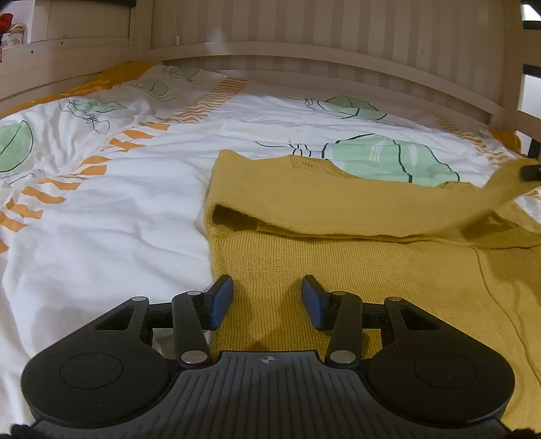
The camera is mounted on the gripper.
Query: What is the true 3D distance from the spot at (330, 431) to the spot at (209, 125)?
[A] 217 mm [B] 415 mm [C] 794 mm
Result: B
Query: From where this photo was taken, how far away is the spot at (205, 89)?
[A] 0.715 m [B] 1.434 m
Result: A
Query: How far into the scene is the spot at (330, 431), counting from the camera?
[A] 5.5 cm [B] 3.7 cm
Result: B
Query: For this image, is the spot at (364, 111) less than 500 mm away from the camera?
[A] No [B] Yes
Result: A
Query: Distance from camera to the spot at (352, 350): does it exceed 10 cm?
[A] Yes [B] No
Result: B
